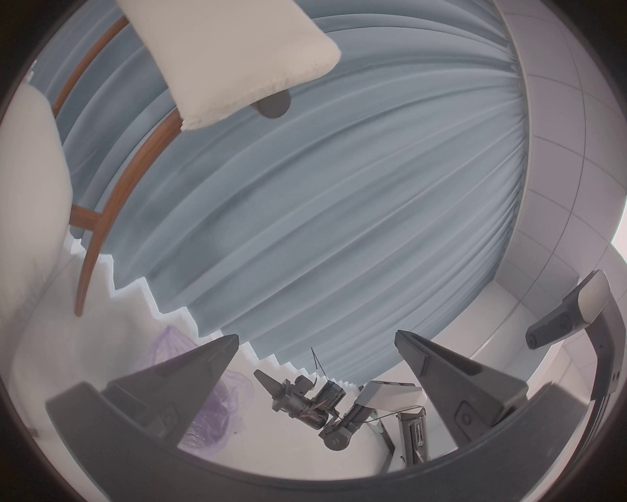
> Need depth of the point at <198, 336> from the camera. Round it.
24 inches
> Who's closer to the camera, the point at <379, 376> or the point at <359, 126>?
the point at <359, 126>
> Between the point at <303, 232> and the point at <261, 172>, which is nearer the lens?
the point at <261, 172>
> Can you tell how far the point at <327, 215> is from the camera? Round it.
23 inches
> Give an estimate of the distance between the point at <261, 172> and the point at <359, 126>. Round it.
14 inches
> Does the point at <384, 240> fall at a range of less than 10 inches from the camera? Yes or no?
no
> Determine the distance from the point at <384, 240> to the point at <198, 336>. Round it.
36 inches
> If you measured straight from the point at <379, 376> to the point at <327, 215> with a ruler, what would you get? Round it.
102 inches
